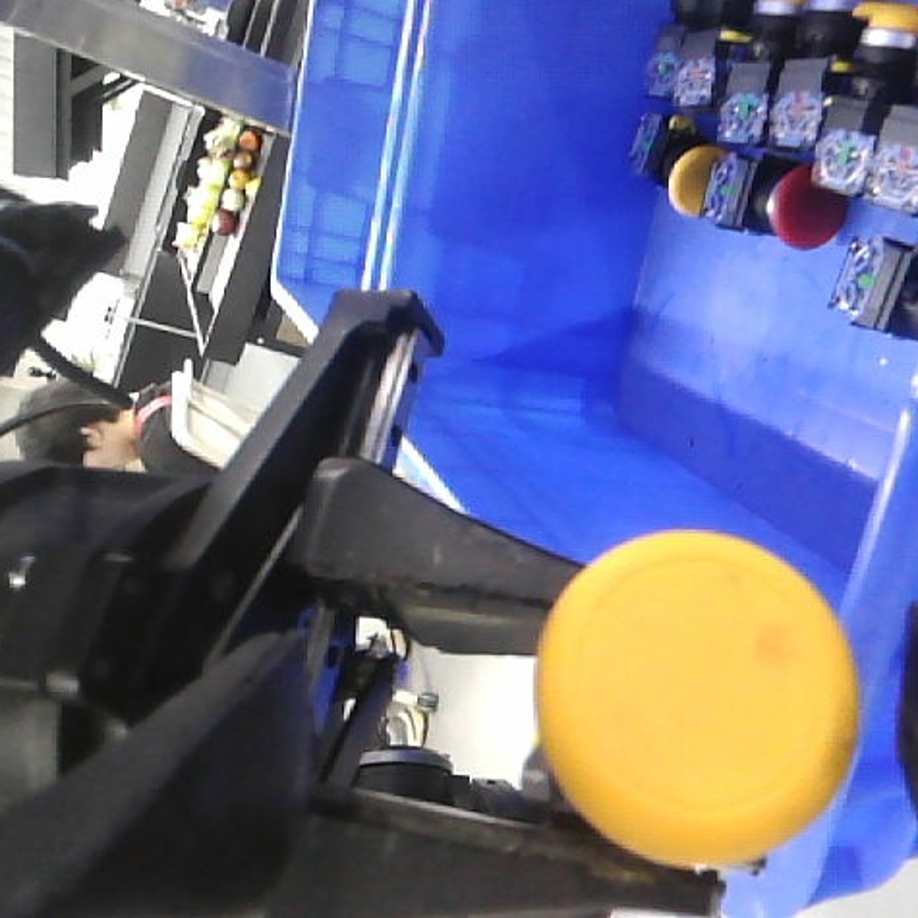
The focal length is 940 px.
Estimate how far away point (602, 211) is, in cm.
56.0
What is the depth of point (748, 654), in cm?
10.0
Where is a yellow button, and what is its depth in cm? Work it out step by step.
Location: (696, 677)
Edge pixels: (697, 532), (697, 864)
Size in the image = 864 - 532 = 332 px
True size ≈ 3.4 cm
Distance from the camera = focal length · true size / size in the image = 940 · 3.4 / 332 = 9.6 cm
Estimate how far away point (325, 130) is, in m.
0.882
